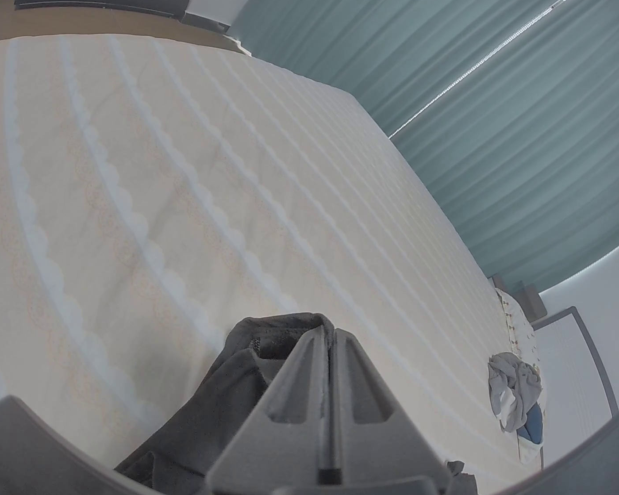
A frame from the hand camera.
Query: If I'm looking through this camera, how far away is point [188, 141]? Use inches. Number only.
Result: 9.5
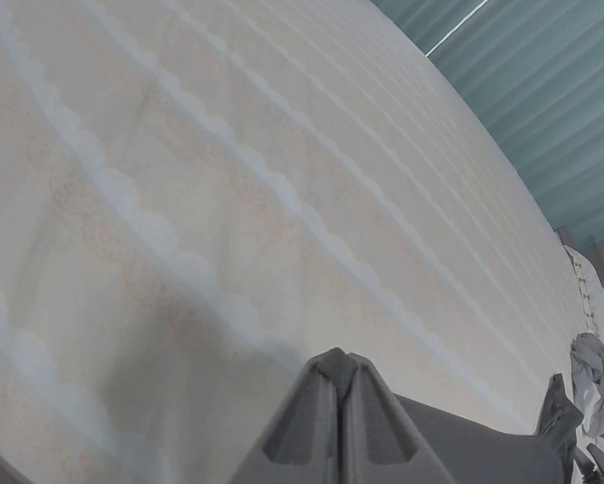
Query: If I'm looking through this camera, how far away is point [418, 55]? Use inches. Number only.
Result: 28.0
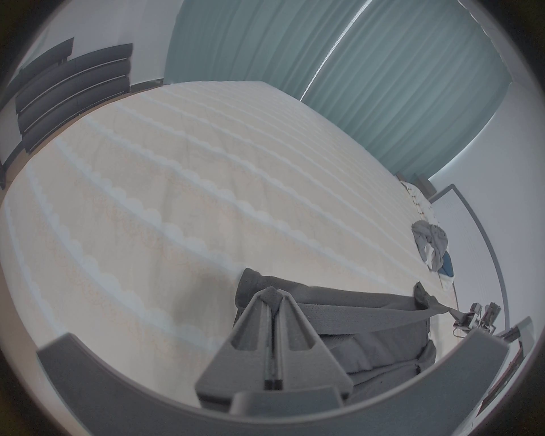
Query: If I'm looking through this camera, how far away is point [305, 334]? Use inches. Number only.
Result: 2.1
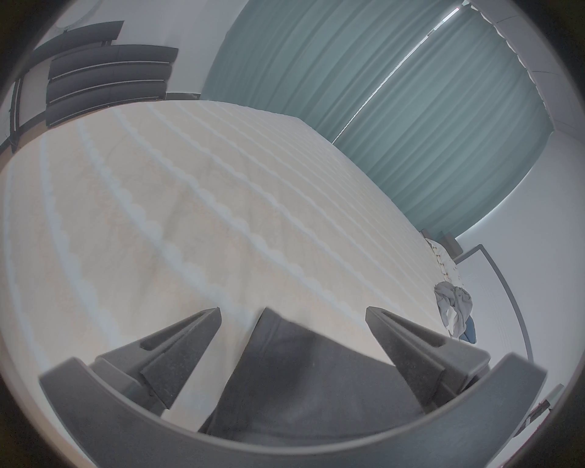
Query: If I'm looking through this camera, how far away is point [230, 228]? Use inches. Number only.
Result: 6.8
